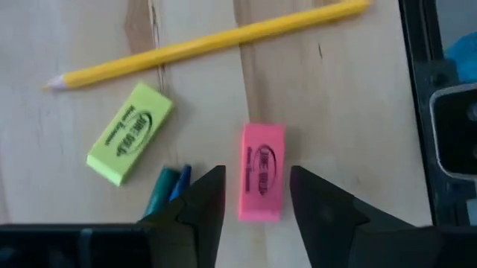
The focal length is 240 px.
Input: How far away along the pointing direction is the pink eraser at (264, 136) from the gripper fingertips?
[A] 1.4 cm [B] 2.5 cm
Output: [A] 1.4 cm
